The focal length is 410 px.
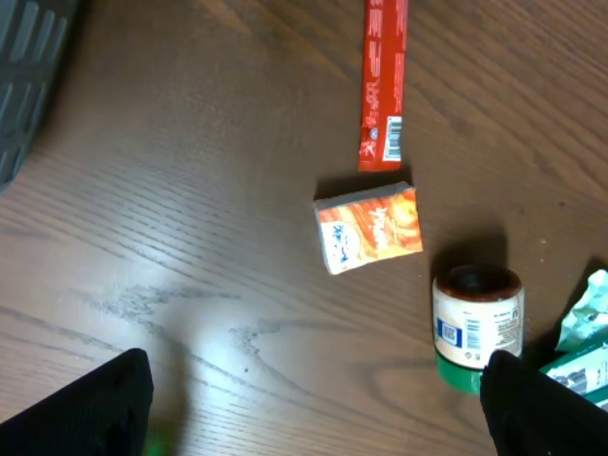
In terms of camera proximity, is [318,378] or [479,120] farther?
[318,378]

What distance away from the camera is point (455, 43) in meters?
0.298

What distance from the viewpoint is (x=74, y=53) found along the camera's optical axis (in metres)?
0.266

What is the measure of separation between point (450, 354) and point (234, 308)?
0.566 ft

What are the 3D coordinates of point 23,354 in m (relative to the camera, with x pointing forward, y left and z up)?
(0.316, 0.214, -0.096)

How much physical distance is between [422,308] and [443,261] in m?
0.045

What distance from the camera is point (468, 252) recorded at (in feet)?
1.139

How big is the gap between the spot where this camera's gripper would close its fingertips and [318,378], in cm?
28.3

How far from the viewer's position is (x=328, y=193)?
315 millimetres

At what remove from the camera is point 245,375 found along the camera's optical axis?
0.349 meters

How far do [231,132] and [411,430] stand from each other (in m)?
0.321

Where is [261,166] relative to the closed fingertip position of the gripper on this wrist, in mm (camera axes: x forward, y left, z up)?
(207, 32, 79)

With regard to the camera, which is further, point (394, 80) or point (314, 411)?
point (314, 411)

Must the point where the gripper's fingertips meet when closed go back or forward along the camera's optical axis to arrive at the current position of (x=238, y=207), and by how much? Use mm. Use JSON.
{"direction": "forward", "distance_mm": 213}

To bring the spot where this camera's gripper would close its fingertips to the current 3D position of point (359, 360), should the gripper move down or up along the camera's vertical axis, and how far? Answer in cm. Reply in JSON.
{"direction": "down", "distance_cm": 8.3}

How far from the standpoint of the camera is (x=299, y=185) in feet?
1.018

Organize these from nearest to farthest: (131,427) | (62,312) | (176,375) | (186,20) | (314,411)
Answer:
(131,427) → (186,20) → (62,312) → (176,375) → (314,411)

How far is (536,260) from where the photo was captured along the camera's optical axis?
359 mm

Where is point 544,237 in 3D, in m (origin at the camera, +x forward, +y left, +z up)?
(0.354, -0.211, -0.008)

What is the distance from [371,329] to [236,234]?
0.143 m

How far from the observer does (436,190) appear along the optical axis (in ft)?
1.074

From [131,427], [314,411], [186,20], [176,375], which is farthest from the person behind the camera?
[314,411]

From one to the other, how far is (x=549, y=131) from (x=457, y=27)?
115 millimetres

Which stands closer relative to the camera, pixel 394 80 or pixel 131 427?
pixel 131 427

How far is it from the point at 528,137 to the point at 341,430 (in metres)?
0.304

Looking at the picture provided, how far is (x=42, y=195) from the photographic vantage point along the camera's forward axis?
287 millimetres

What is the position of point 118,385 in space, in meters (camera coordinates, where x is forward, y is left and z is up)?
(0.085, 0.038, -0.032)
